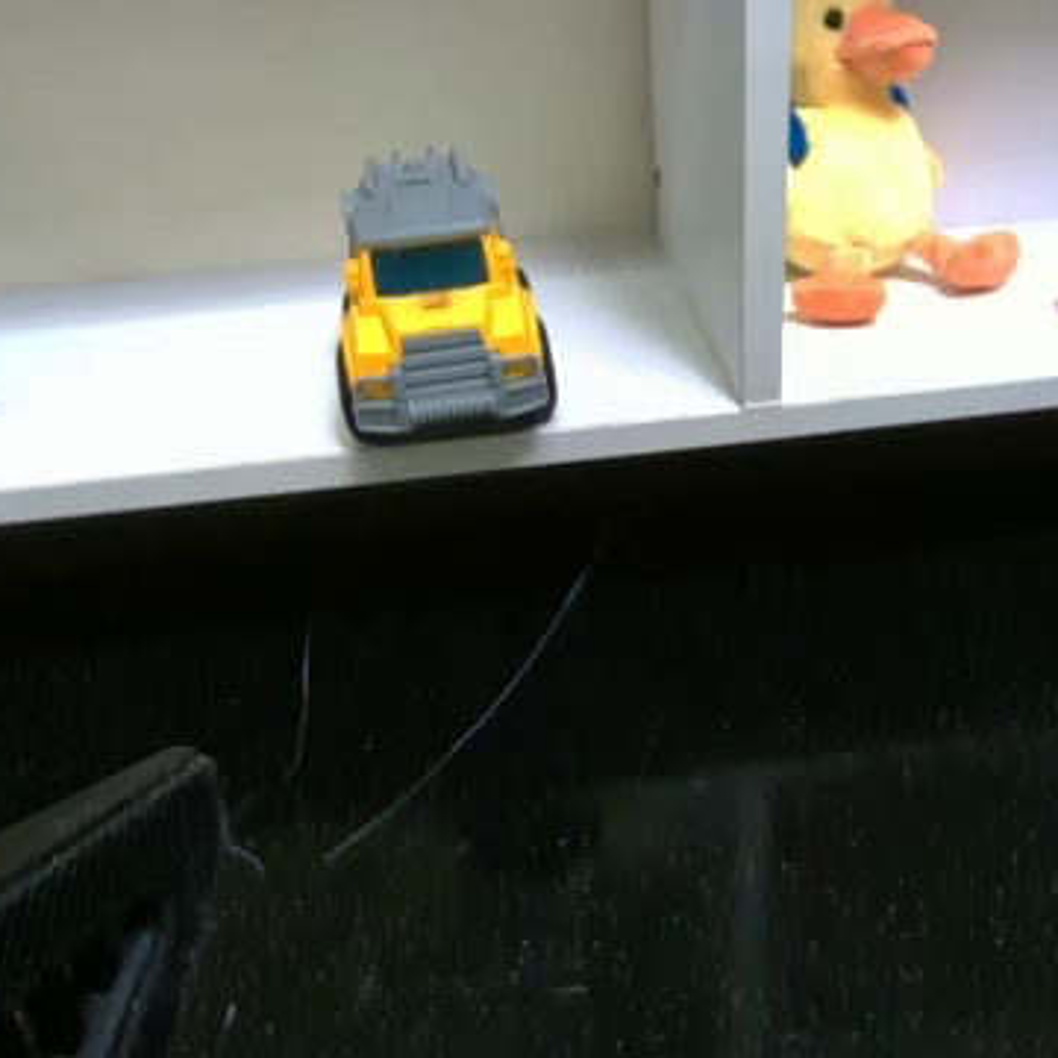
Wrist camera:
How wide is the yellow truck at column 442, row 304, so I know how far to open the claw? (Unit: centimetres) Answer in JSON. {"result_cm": 6}
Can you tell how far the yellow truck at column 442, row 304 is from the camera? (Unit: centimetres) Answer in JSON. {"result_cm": 27}
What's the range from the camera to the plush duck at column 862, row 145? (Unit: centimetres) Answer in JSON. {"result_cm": 34}
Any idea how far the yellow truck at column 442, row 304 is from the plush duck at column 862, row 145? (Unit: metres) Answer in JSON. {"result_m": 0.17}
